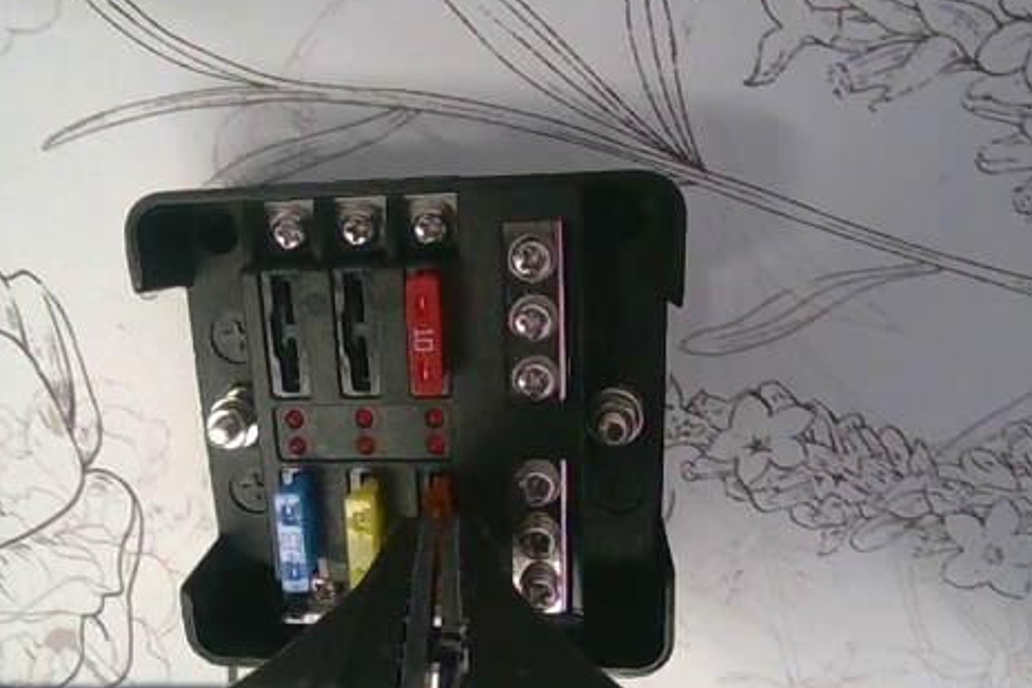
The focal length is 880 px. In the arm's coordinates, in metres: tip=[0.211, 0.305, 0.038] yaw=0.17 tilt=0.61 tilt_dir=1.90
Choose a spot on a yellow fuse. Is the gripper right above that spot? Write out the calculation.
Yellow fuse: pixel (365, 527)
Where the gripper would land: (440, 476)
Error right in the picture ≈ -0.010 m
Error up in the picture ≈ 0.001 m
Picture right, in the arm's axes = (cos(yaw), sin(yaw)) = (cos(0.17), sin(0.17)) = (0.986, 0.169)
Picture up, in the arm's axes = (-sin(yaw), cos(yaw)) = (-0.169, 0.986)
Move = error right · picture right + error up · picture up = -0.010 · (0.986, 0.169) + 0.001 · (-0.169, 0.986) = (-0.010, -0.001) m
New position = tip + move = (0.211, 0.305) + (-0.010, -0.001) = (0.201, 0.304) m
Length of the move = √((-0.010)² + (-0.001)²) = 0.010 m
Lined up (within 0.02 m)? 0.010 < 0.02, so yes
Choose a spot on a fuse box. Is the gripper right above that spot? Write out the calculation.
Fuse box: pixel (409, 429)
Where the gripper would land: (440, 476)
Error right in the picture ≈ -0.002 m
Error up in the picture ≈ 0.017 m
Picture right, in the arm's axes = (cos(yaw), sin(yaw)) = (cos(0.17), sin(0.17)) = (0.986, 0.169)
Picture up, in the arm's axes = (-sin(yaw), cos(yaw)) = (-0.169, 0.986)
Move = error right · picture right + error up · picture up = -0.002 · (0.986, 0.169) + 0.017 · (-0.169, 0.986) = (-0.005, 0.016) m
New position = tip + move = (0.211, 0.305) + (-0.005, 0.016) = (0.206, 0.321) m
Length of the move = √((-0.005)² + 0.016²) = 0.017 m
Lined up (within 0.02 m)? 0.017 < 0.02, so yes
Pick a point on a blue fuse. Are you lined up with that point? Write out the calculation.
Blue fuse: pixel (298, 527)
Where the gripper would land: (440, 476)
Error right in the picture ≈ -0.021 m
Error up in the picture ≈ 0.000 m
Picture right, in the arm's axes = (cos(yaw), sin(yaw)) = (cos(0.17), sin(0.17)) = (0.986, 0.169)
Picture up, in the arm's axes = (-sin(yaw), cos(yaw)) = (-0.169, 0.986)
Move = error right · picture right + error up · picture up = -0.021 · (0.986, 0.169) + 0.000 · (-0.169, 0.986) = (-0.021, -0.004) m
New position = tip + move = (0.211, 0.305) + (-0.021, -0.004) = (0.190, 0.301) m
Length of the move = √((-0.021)² + (-0.004)²) = 0.021 m
Lined up (within 0.02 m)? 0.021 ≥ 0.02, so no
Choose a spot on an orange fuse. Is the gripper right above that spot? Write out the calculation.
Orange fuse: pixel (442, 489)
Where the gripper would land: (440, 476)
Error right in the picture ≈ 0.003 m
Error up in the picture ≈ 0.007 m
Picture right, in the arm's axes = (cos(yaw), sin(yaw)) = (cos(0.17), sin(0.17)) = (0.986, 0.169)
Picture up, in the arm's axes = (-sin(yaw), cos(yaw)) = (-0.169, 0.986)
Move = error right · picture right + error up · picture up = 0.003 · (0.986, 0.169) + 0.007 · (-0.169, 0.986) = (0.002, 0.007) m
New position = tip + move = (0.211, 0.305) + (0.002, 0.007) = (0.213, 0.312) m
Length of the move = √(0.002² + 0.007²) = 0.007 m
Lined up (within 0.02 m)? 0.007 < 0.02, so yes
